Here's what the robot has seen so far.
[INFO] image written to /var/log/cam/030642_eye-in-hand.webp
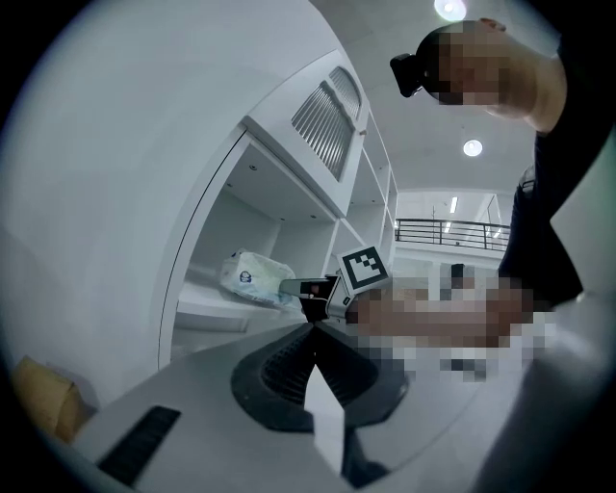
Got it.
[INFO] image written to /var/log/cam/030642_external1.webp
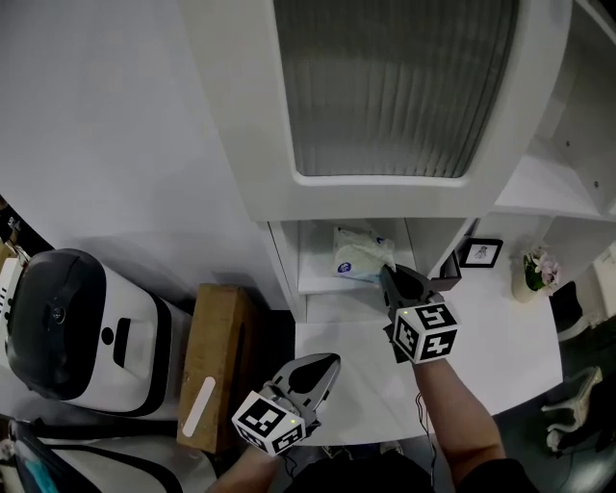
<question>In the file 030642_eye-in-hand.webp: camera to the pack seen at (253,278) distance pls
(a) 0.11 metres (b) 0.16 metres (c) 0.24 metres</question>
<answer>c</answer>
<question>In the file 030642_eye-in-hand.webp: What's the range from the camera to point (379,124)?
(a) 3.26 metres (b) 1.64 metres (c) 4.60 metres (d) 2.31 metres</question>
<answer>a</answer>
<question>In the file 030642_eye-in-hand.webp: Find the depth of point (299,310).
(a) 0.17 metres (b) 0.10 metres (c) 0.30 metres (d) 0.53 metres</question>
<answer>c</answer>
